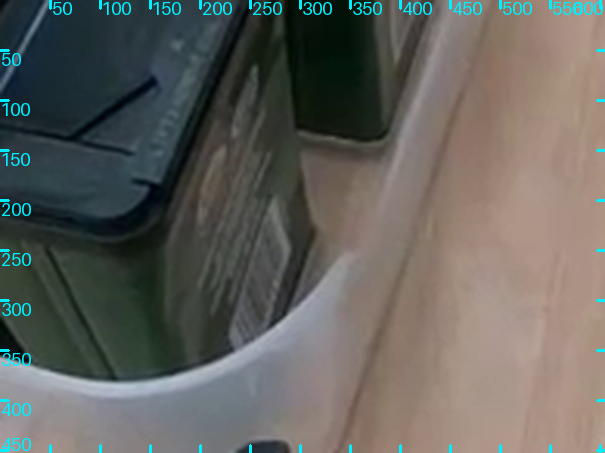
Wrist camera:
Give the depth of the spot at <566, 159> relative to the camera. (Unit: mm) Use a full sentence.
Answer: The z-distance from the camera to the spot at <566, 159> is 219 millimeters.
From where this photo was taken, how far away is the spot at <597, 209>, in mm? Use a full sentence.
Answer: The spot at <597, 209> is at a depth of 211 millimeters.
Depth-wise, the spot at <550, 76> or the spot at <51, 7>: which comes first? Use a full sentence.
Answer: For the spot at <550, 76> versus the spot at <51, 7>, closer to the camera is the spot at <51, 7>.
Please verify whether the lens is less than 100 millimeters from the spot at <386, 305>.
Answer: No
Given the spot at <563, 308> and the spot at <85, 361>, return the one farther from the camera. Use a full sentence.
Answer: Between the spot at <563, 308> and the spot at <85, 361>, the more distant from the lens is the spot at <563, 308>.
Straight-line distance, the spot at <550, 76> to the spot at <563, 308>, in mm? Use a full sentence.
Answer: In the real scene, the spot at <550, 76> and the spot at <563, 308> are separated by 62 millimeters, point to point.
